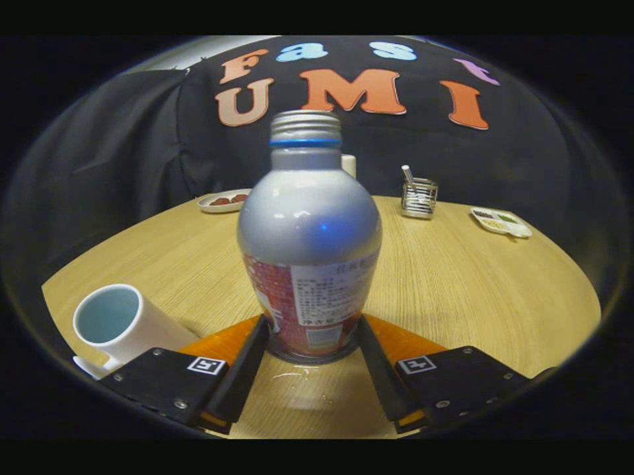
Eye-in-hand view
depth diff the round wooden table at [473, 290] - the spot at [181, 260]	-99 millimeters.
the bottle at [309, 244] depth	81 millimeters.
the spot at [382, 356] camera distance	86 millimeters.
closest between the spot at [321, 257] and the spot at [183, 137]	The spot at [321, 257].
